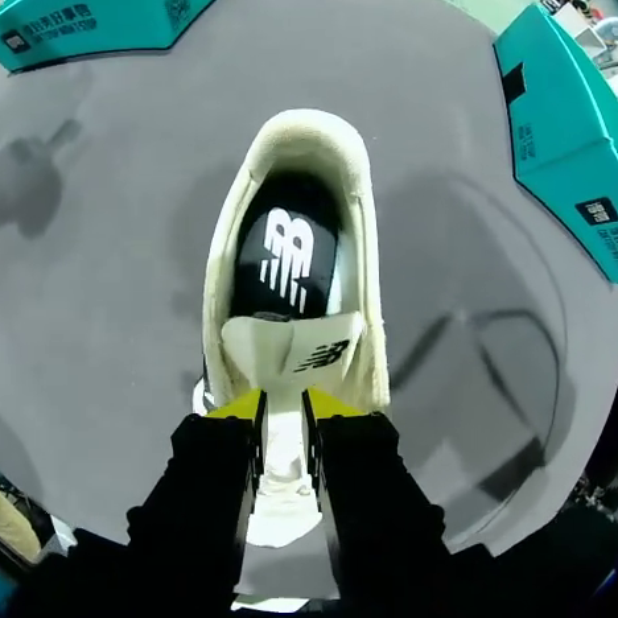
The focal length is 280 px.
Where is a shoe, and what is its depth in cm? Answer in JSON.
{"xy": [292, 297], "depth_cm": 16.4}
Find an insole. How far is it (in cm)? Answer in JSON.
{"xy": [292, 221], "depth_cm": 16.2}
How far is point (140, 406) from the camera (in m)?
0.198
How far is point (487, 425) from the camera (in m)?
0.215
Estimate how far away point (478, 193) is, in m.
0.213
